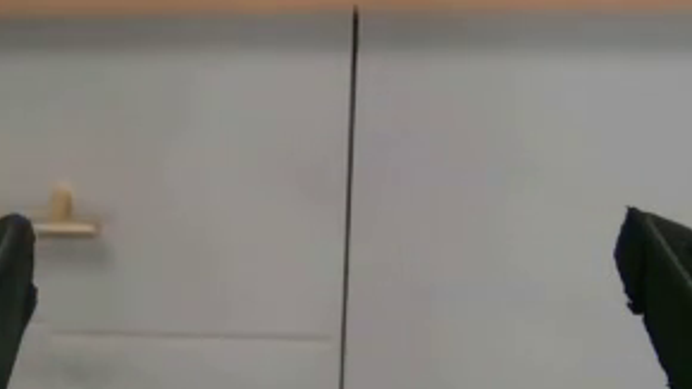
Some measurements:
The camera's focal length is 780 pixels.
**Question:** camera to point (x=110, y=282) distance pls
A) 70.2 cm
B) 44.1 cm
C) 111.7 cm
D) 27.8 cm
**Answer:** B

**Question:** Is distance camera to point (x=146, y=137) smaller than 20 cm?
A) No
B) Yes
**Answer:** A

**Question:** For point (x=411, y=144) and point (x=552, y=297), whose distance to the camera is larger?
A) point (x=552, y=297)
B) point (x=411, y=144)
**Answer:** A

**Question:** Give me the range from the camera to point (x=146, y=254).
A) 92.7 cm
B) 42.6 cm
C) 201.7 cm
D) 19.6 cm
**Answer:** B

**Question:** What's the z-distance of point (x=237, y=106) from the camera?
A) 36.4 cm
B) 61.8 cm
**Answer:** A

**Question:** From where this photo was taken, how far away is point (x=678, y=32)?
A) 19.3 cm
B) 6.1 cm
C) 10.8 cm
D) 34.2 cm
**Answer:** D

